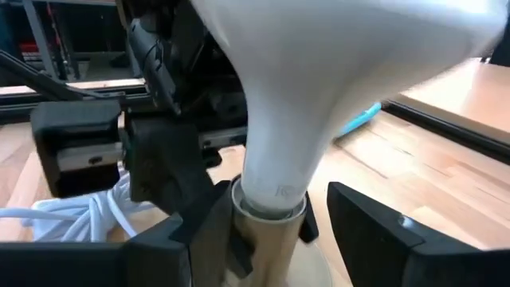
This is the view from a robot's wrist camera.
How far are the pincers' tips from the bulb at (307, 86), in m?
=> The gap is 0.055m.
